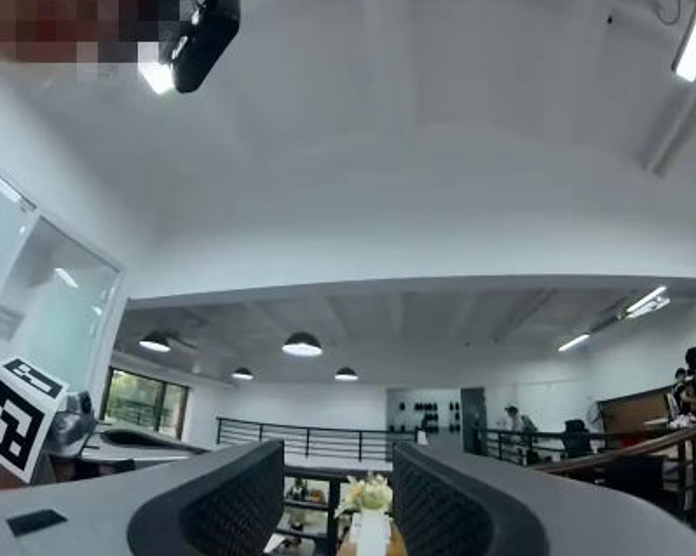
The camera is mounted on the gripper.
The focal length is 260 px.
(1) Tell me how far into the scene the spot at pixel <363, 234> sits, measured from the camera. Give it in m. Return JSON.
Solution: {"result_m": 2.08}
(2) How far away from the viewer does the spot at pixel <346, 361> sit (m)? Return JSON.
Solution: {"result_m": 7.45}
(3) Find the distance between the spot at pixel <503, 152> and the camera. Give it in m. Return JSON.
Solution: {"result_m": 2.34}
(4) quick check: the spot at pixel <213, 372> or the spot at pixel <191, 129> closer to cam? Return JSON.
Solution: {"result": "spot at pixel <191, 129>"}
(5) The spot at pixel <363, 234> is how far from the spot at pixel <346, 361> (m)? Return JSON.
Solution: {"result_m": 6.06}
(6) What is the direct line distance between the spot at pixel <191, 129> and the spot at pixel <213, 372> (m)? Return JSON.
Solution: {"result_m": 5.02}
(7) depth of the spot at pixel <438, 175>
Give it in m. Return JSON.
Solution: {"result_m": 2.29}
(8) camera to the spot at pixel <278, 124> distance pls
Give it in m. Return JSON.
Solution: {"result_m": 2.49}
